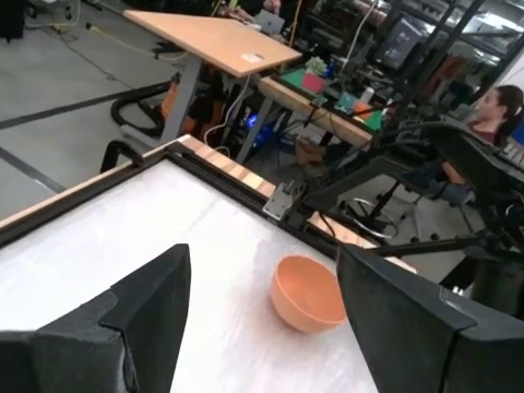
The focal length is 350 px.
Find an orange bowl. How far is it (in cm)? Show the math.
Pixel: (307, 298)
Edge pixels: (292, 256), (318, 332)
Span in pixels = √((318 - 292)² + (332 - 256)²) = 80 px
Actual span ≈ 15.1 cm
Depth = focal length × actual span / span in pixels = 350 × 15.1 / 80 = 66.1 cm
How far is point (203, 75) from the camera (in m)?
2.65
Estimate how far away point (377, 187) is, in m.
3.62
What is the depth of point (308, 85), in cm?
254.2
